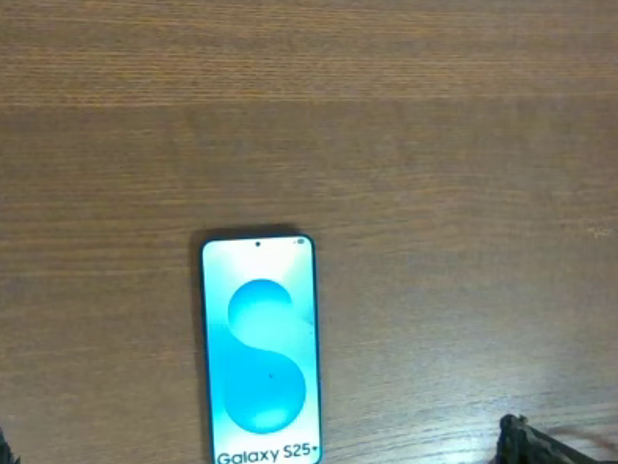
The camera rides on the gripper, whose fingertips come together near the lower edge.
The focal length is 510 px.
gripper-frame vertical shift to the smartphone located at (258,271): 2.8 inches down
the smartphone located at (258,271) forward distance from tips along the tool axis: 8.8 inches
